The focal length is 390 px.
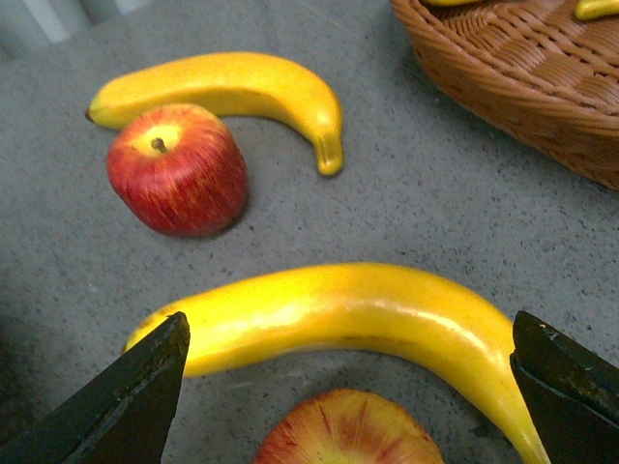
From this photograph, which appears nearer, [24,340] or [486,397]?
[486,397]

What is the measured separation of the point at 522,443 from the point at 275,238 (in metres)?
0.152

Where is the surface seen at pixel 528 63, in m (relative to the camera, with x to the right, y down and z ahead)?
(0.155, -0.124, 0.271)

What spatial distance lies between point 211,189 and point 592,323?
198 mm

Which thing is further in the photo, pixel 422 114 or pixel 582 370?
pixel 422 114

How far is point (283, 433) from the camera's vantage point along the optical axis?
0.117m

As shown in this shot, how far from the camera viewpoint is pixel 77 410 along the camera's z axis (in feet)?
0.216

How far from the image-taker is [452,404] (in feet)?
0.566

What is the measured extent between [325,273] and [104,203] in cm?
17.0

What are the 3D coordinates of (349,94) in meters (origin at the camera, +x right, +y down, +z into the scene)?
(0.031, -0.108, 0.291)

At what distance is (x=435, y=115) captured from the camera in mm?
270

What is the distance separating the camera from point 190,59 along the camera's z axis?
10.87 inches

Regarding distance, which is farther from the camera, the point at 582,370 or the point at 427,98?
the point at 427,98

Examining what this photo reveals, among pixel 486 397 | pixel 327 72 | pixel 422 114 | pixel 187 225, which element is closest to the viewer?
pixel 486 397

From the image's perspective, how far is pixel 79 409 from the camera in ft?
0.217

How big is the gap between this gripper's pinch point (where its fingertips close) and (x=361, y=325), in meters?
0.063

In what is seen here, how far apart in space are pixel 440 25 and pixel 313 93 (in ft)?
0.275

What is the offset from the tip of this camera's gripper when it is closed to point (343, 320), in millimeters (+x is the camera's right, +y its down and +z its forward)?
(6, 13, 61)

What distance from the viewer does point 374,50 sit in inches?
12.51

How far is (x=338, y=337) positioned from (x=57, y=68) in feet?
1.210

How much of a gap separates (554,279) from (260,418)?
163mm

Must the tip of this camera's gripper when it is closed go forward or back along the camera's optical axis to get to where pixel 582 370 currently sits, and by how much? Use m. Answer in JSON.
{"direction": "back", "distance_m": 0.026}

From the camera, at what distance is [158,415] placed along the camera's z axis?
8.3 cm

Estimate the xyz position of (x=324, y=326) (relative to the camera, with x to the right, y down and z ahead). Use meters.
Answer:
(0.007, 0.037, 0.163)

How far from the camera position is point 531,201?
22.5 cm

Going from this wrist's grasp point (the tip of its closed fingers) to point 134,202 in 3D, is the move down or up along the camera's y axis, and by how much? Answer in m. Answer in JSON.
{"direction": "up", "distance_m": 0.039}

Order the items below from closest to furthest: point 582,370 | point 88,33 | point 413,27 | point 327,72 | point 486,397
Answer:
point 582,370 → point 486,397 → point 413,27 → point 327,72 → point 88,33
